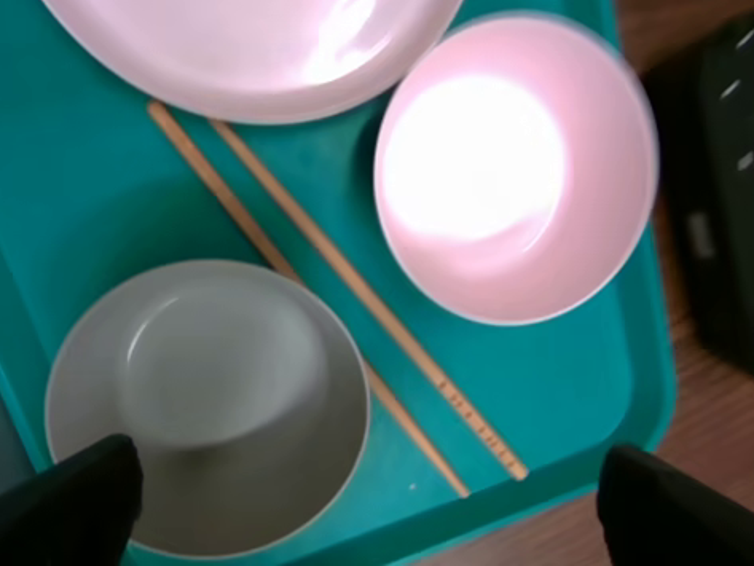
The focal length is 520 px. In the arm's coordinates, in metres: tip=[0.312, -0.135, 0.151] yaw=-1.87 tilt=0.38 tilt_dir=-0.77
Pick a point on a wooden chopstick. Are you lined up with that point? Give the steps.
Wooden chopstick: at (166, 121)
Spot straight below the gripper: (315, 324)
Error right in the image ~ -0.062 m
Error up in the image ~ 0.086 m
Image right, in the arm's axes = (cos(yaw), sin(yaw)) = (cos(-1.87), sin(-1.87)) = (-0.295, -0.956)
Image up, in the arm's axes = (-sin(yaw), cos(yaw)) = (0.956, -0.295)
Move = error right * image right + error up * image up = -0.062 * (-0.295, -0.956) + 0.086 * (0.956, -0.295) = (0.101, 0.034) m
Goal = tip + move = (0.312, -0.135) + (0.101, 0.034) = (0.413, -0.101) m
Distance to move = sqrt(0.101**2 + 0.034**2) = 0.107 m
Lined up (within 0.02 m)? 0.107 >= 0.02, so no
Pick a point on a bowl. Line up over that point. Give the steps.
Bowl: at (208, 365)
Spot straight below the gripper: (315, 324)
Error right in the image ~ -0.047 m
Error up in the image ~ -0.023 m
Image right, in the arm's axes = (cos(yaw), sin(yaw)) = (cos(-1.87), sin(-1.87)) = (-0.295, -0.956)
Image up, in the arm's axes = (-sin(yaw), cos(yaw)) = (0.956, -0.295)
Move = error right * image right + error up * image up = -0.047 * (-0.295, -0.956) + (-0.023) * (0.956, -0.295) = (-0.008, 0.052) m
Goal = tip + move = (0.312, -0.135) + (-0.008, 0.052) = (0.304, -0.083) m
Distance to move = sqrt((-0.008)**2 + 0.052**2) = 0.053 m
Lined up before the move (within 0.02 m)? 0.053 >= 0.02, so no
